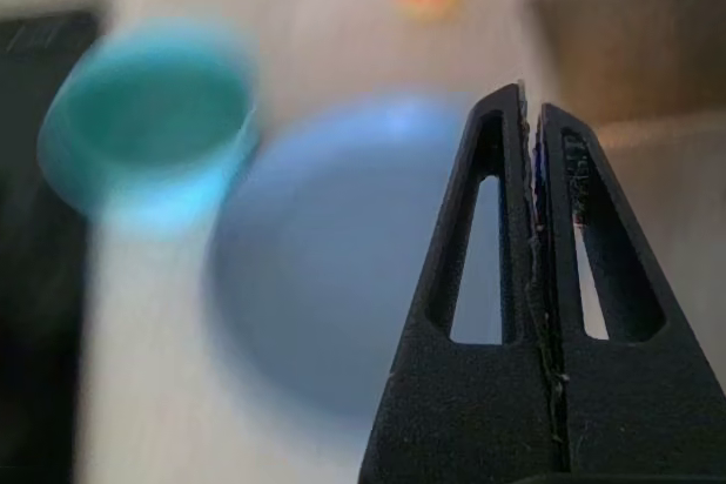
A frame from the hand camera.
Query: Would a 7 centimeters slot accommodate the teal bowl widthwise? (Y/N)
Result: N
